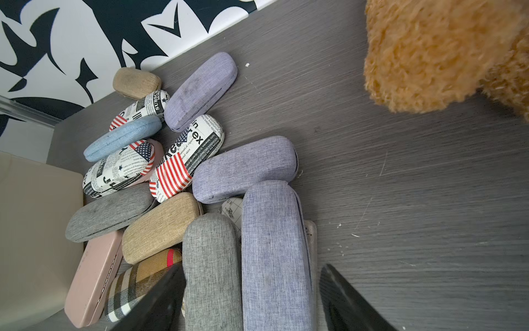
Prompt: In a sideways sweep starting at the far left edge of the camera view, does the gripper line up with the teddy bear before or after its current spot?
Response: after

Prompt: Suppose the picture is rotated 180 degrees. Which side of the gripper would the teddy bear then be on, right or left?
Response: left

